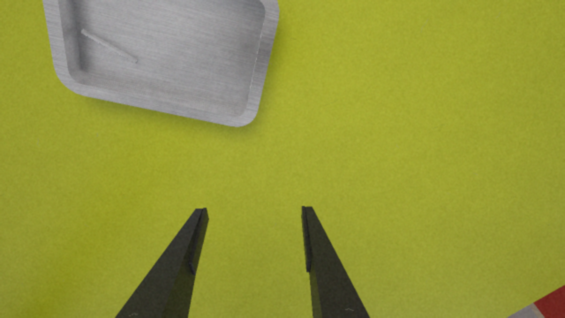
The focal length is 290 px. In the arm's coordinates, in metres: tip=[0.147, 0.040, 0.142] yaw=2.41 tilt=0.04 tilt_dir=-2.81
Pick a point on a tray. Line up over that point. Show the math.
Tray: at (169, 52)
Where the gripper would land: (260, 107)
Gap right in the image ≈ -0.053 m
Gap up in the image ≈ 0.038 m
Image right, in the arm's axes = (cos(yaw), sin(yaw)) = (cos(2.41), sin(2.41)) = (-0.744, 0.668)
Image up, in the arm's axes = (-sin(yaw), cos(yaw)) = (-0.668, -0.744)
Move = gap right × image right + gap up × image up = -0.053 × (-0.744, 0.668) + 0.038 × (-0.668, -0.744) = (0.014, -0.064) m
Target = tip + move = (0.147, 0.040) + (0.014, -0.064) = (0.161, -0.024) m
Length of the move = √(0.014² + (-0.064)²) = 0.066 m
Lined up before the move (within 0.02 m)? 0.066 ≥ 0.02, so no
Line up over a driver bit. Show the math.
Driver bit: at (109, 46)
Where the gripper would land: (260, 107)
Gap right in the image ≈ -0.087 m
Gap up in the image ≈ 0.043 m
Image right, in the arm's axes = (cos(yaw), sin(yaw)) = (cos(2.41), sin(2.41)) = (-0.744, 0.668)
Image up, in the arm's axes = (-sin(yaw), cos(yaw)) = (-0.668, -0.744)
Move = gap right × image right + gap up × image up = -0.087 × (-0.744, 0.668) + 0.043 × (-0.668, -0.744) = (0.036, -0.090) m
Target = tip + move = (0.147, 0.040) + (0.036, -0.090) = (0.183, -0.050) m
Length of the move = √(0.036² + (-0.090)²) = 0.097 m
Lined up before the move (within 0.02 m)? 0.097 ≥ 0.02, so no
